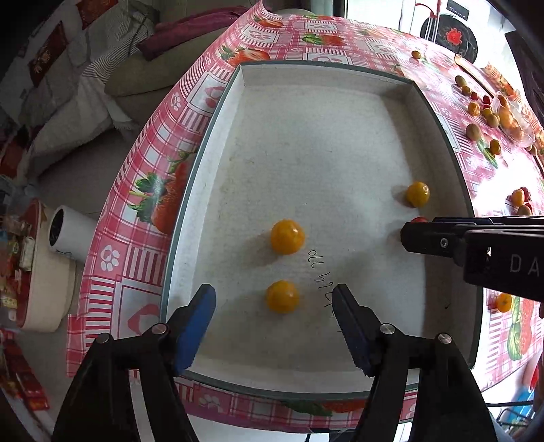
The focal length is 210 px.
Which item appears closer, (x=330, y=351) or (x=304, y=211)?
(x=330, y=351)

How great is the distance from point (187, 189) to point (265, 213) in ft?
0.190

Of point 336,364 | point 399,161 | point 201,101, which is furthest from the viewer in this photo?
point 201,101

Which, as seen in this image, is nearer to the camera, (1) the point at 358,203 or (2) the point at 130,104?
(1) the point at 358,203

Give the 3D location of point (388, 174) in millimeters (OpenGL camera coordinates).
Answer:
(96, 49, -153)

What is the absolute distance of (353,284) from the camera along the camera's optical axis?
5.05 inches

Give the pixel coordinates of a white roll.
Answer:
(68,235)

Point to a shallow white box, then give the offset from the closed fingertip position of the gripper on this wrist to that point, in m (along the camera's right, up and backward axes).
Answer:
[306, 129], offset (0.030, 0.129, -0.044)

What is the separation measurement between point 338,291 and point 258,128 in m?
0.159

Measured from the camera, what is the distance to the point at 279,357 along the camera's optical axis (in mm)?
118

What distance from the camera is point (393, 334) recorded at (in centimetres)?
6.6

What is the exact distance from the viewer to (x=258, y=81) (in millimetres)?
201

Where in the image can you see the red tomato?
(419, 219)

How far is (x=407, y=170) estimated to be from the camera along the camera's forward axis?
0.153m

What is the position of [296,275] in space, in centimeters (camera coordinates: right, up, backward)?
(1.5, -2.8, -13.4)

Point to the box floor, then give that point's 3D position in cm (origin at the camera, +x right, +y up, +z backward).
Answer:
[321, 272], at (3.1, -2.6, -13.3)

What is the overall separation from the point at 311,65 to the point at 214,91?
11.6 centimetres

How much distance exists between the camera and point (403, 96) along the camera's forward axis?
0.180 m

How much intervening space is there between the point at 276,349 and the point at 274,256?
0.205ft

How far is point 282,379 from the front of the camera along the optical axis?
113 millimetres

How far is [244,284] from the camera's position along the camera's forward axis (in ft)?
0.445
